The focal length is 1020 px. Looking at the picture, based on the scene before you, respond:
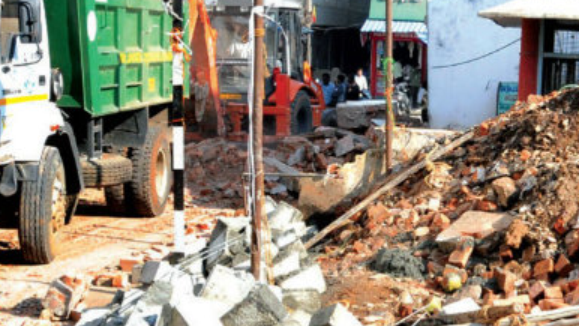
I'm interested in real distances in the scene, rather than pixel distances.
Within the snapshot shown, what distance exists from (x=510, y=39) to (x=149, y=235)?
39.0 ft

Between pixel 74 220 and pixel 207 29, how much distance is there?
23.3 feet

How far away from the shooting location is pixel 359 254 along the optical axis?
929 centimetres

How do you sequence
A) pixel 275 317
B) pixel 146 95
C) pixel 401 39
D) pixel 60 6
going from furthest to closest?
pixel 401 39 → pixel 146 95 → pixel 60 6 → pixel 275 317

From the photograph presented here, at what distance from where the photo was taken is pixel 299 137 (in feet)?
56.7

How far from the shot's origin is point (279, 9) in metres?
26.3

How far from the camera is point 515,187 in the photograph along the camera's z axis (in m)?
9.21

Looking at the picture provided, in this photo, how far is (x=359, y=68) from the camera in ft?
123

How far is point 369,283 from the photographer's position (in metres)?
8.40

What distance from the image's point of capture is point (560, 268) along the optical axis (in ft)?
26.1

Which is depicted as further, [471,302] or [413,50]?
[413,50]

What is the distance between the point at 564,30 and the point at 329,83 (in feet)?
53.2

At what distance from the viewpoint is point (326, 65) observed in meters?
35.1

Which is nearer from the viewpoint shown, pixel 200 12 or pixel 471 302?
pixel 471 302

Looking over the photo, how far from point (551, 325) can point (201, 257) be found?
9.88ft

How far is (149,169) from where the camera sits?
466 inches

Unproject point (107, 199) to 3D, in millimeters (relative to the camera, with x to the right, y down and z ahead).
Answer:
(-2026, 404, 12073)

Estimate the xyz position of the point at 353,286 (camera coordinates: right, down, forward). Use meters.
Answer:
(0.52, 1.00, 8.38)

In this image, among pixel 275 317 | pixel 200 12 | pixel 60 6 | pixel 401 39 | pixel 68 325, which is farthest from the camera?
pixel 401 39

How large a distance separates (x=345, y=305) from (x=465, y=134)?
3796 mm

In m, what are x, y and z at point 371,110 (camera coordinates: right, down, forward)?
(1.66, -1.07, 20.82)

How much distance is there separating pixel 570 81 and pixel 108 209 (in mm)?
7809

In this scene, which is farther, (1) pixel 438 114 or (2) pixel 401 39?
(2) pixel 401 39
